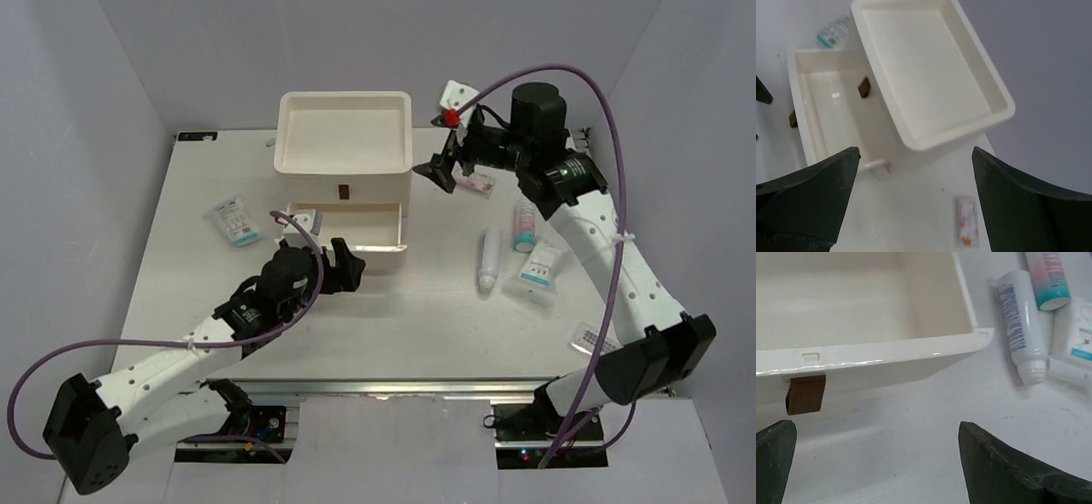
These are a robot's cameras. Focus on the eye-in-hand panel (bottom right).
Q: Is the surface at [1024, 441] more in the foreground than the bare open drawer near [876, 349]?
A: no
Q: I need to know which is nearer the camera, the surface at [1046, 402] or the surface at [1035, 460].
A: surface at [1035, 460]
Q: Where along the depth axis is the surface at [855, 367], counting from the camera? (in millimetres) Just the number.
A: 176
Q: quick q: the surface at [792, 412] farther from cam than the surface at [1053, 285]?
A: no
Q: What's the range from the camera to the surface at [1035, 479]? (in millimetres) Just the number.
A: 83
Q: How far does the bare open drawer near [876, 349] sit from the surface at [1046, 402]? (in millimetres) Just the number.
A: 348
